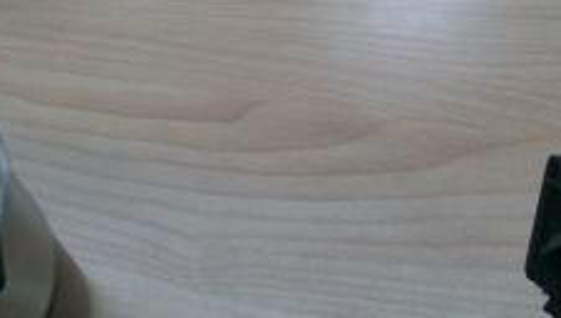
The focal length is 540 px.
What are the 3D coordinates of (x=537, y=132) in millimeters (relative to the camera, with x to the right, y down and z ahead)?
(97, -10, 218)

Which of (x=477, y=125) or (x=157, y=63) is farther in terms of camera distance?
(x=157, y=63)

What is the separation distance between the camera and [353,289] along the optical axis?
185 mm

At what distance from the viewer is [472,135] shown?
21.8cm

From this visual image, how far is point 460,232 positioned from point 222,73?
0.116 metres

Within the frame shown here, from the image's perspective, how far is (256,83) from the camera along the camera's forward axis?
0.770ft

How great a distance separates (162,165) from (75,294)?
0.059m

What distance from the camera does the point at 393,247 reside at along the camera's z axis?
193mm

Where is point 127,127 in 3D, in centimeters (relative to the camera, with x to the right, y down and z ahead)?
(-6.5, -1.3, 22.2)

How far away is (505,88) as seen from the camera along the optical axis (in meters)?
0.230

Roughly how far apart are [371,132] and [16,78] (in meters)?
0.162

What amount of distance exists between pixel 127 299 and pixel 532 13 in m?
0.212

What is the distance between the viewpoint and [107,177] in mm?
209

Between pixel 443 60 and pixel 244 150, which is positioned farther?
pixel 443 60

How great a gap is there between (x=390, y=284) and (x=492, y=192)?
5.3 centimetres

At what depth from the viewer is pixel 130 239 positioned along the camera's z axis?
0.195 m

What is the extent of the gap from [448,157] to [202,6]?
13.5 cm

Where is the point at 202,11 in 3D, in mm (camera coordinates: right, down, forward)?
(-39, -73, 261)

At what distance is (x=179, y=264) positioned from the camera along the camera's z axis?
0.622ft

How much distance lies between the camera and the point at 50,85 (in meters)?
0.236

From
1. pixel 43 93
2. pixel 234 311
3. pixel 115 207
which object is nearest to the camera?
pixel 234 311

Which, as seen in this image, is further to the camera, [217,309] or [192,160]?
[192,160]

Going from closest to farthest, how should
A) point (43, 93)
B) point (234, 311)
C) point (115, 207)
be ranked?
point (234, 311) < point (115, 207) < point (43, 93)
